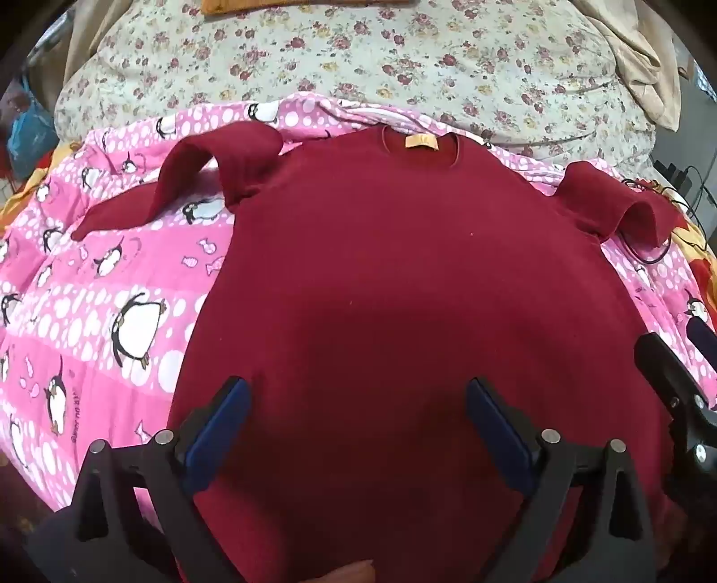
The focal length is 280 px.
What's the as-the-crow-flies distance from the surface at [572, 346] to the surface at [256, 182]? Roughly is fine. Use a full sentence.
The 3D distance between the surface at [572, 346] and the surface at [256, 182] comes to 11 in.
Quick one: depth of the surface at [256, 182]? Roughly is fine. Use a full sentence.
The surface at [256, 182] sits 9 in from the camera.
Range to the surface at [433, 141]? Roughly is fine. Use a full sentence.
The depth at the surface at [433, 141] is 13 in.
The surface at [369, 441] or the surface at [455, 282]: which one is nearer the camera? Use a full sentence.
In the comparison between the surface at [369, 441] and the surface at [455, 282], the closer to the camera is the surface at [369, 441].
